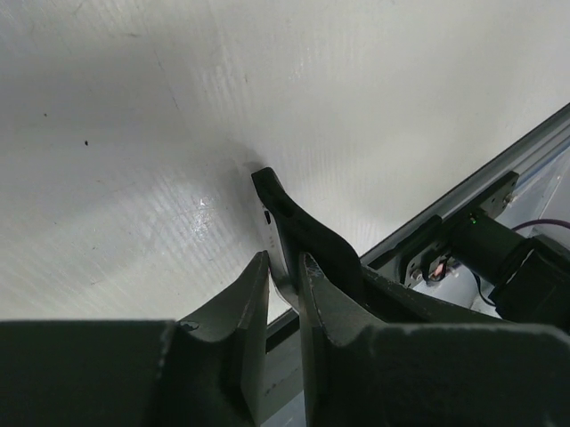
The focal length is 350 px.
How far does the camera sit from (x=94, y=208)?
0.150 metres

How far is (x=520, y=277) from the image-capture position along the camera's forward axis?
35.3 cm

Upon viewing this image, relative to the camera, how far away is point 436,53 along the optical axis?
0.208m

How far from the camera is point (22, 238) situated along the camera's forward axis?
5.53 inches

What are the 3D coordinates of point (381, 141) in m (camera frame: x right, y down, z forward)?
(0.062, -0.051, 0.229)

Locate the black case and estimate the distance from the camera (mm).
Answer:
(307, 227), 152 mm

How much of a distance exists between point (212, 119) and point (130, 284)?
9.8cm

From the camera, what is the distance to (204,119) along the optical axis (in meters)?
0.154

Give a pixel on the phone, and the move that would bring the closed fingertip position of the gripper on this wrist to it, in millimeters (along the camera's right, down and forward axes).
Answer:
(277, 233), offset (-3, -11, 8)

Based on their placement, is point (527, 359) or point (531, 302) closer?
point (527, 359)

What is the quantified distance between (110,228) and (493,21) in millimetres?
255

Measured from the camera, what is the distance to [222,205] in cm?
18.8

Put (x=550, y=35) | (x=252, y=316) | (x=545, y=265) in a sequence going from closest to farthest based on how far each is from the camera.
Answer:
(x=252, y=316)
(x=550, y=35)
(x=545, y=265)

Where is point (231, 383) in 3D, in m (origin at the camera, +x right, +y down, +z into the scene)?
(-0.009, 0.027, 0.057)

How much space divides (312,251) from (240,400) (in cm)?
8.7

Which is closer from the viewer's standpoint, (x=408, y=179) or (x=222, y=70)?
(x=222, y=70)

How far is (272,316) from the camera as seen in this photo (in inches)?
11.10

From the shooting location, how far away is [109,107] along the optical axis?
0.130 meters

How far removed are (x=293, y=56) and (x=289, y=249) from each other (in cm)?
8.8
